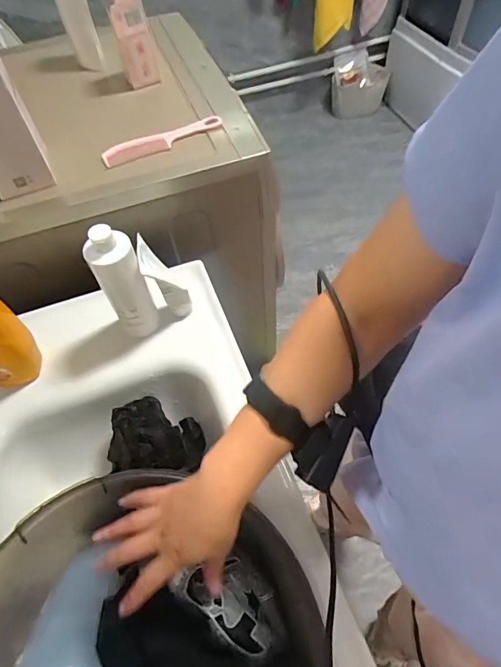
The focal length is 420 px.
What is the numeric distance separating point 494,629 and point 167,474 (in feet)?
1.13

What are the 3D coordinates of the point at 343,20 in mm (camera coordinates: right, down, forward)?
(355, -1201, 1603)

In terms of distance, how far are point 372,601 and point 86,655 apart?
0.90 m

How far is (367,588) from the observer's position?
1162 mm

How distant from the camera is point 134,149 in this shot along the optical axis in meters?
0.69

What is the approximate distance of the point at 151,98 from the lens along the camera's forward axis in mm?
830

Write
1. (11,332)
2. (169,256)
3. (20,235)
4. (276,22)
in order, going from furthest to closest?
1. (276,22)
2. (169,256)
3. (20,235)
4. (11,332)

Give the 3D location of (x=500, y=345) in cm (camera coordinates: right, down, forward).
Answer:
(13.0, 0.6, 21.8)

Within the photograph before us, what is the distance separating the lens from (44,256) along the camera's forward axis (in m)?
0.69

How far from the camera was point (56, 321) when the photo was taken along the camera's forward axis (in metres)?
0.68

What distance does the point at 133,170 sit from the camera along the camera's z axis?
2.216ft

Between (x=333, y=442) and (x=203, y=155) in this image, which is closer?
(x=333, y=442)

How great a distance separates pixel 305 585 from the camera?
1.583 feet

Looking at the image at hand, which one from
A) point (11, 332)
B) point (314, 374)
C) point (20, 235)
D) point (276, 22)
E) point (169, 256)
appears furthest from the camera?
point (276, 22)

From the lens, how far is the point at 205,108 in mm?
913

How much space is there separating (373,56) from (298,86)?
361 mm

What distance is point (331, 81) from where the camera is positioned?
74.42 inches

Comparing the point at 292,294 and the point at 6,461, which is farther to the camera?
the point at 292,294

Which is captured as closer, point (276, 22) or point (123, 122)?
point (123, 122)

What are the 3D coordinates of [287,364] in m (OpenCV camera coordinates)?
(0.032, 0.027, 0.358)

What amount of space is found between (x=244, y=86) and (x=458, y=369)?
186.9 cm

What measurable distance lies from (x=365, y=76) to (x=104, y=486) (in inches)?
82.30

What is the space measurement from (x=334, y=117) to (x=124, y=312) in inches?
72.80
